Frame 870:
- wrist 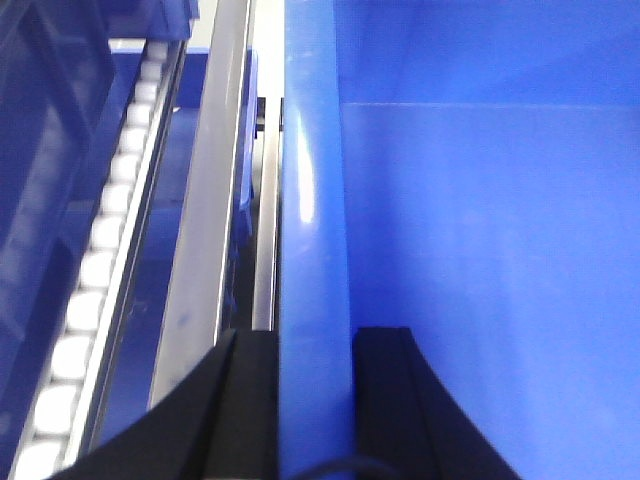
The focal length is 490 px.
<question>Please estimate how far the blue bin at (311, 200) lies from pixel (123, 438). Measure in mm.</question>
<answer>Approx. 70 millimeters.</answer>
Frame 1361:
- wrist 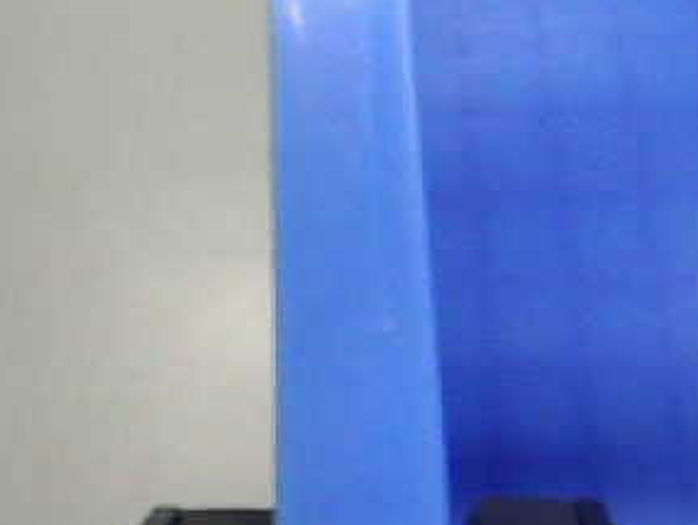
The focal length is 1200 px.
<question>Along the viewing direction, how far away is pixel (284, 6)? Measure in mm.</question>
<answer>Approx. 137 millimeters.</answer>
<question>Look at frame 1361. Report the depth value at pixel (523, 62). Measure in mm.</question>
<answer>Approx. 311 millimeters.</answer>
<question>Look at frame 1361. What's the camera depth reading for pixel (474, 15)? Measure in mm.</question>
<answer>Approx. 315 millimeters.</answer>
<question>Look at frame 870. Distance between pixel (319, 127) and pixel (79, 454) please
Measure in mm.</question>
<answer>Approx. 278 millimeters.</answer>
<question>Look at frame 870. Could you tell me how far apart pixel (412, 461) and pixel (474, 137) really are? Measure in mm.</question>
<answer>Approx. 278 millimeters.</answer>
